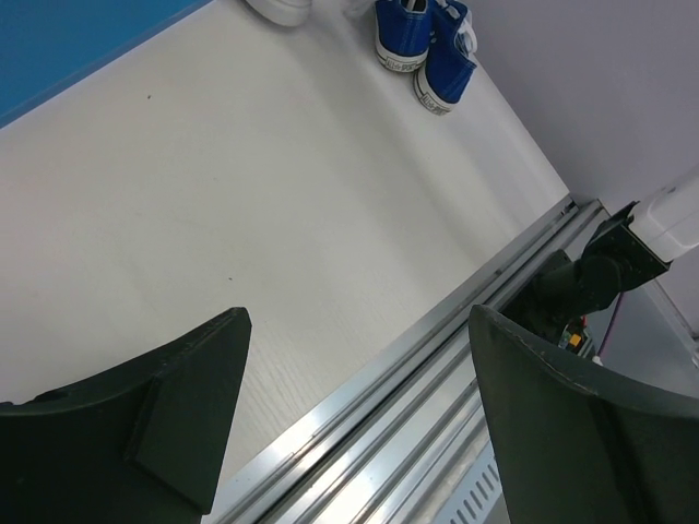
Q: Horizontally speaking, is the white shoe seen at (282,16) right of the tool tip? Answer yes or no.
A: No.
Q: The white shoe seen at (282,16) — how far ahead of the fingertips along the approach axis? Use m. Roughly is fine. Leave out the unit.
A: 0.42
